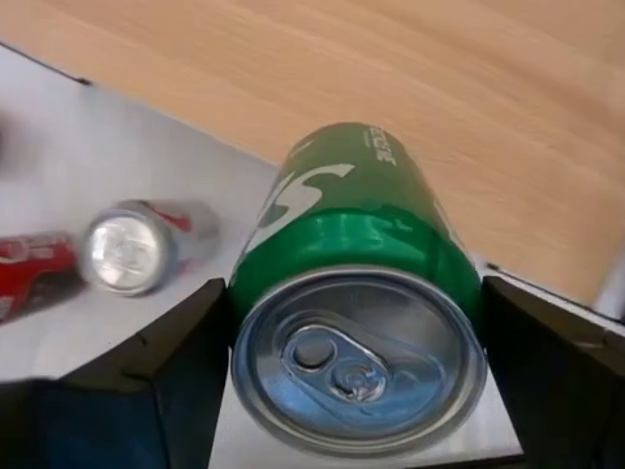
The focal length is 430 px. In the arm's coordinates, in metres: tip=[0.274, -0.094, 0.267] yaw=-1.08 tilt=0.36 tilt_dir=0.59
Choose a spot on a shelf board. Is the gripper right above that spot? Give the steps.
Shelf board: at (449, 106)
Where the gripper would land: (360, 307)
Offset right in the picture ≈ 0.057 m
Offset up in the picture ≈ 0.089 m
Picture right, in the arm's axes = (cos(yaw), sin(yaw)) = (cos(-1.08), sin(-1.08)) = (0.471, -0.882)
Picture up, in the arm's axes = (-sin(yaw), cos(yaw)) = (0.882, 0.471)
Move = offset right * picture right + offset up * picture up = 0.057 * (0.471, -0.882) + 0.089 * (0.882, 0.471) = (0.105, -0.008) m
Target = tip + move = (0.274, -0.094) + (0.105, -0.008) = (0.379, -0.102) m
Length of the move = sqrt(0.105^2 + (-0.008)^2) = 0.105 m
Lined up (within 0.02 m)? 0.105 >= 0.02, so no
